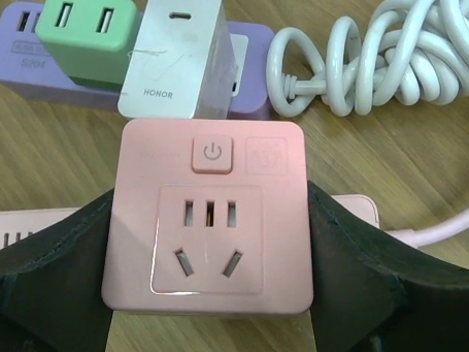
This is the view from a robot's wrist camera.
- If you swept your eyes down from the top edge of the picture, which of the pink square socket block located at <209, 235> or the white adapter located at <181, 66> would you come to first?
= the white adapter
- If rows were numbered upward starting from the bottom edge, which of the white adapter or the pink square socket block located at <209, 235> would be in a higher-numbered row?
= the white adapter
